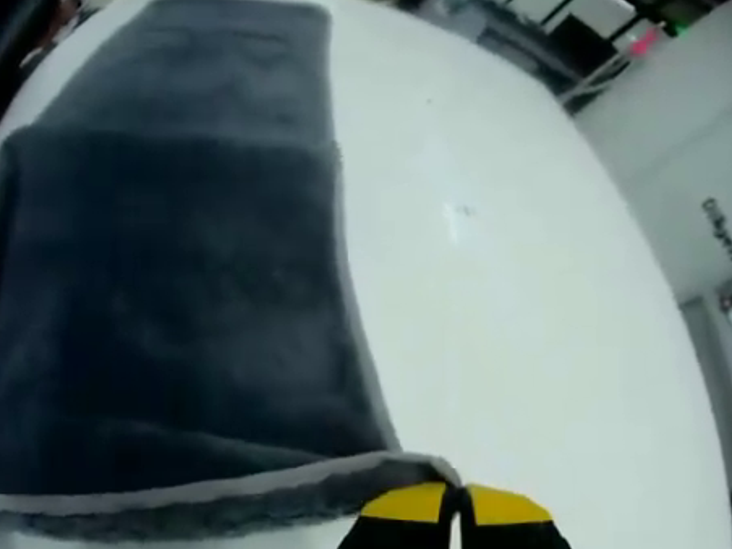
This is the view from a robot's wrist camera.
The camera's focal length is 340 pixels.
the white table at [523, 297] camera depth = 29.4 cm
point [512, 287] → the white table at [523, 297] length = 1.5 cm
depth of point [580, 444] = 23.1 cm
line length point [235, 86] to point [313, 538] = 36.4 cm
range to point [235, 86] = 28.5 cm
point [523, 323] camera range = 27.7 cm
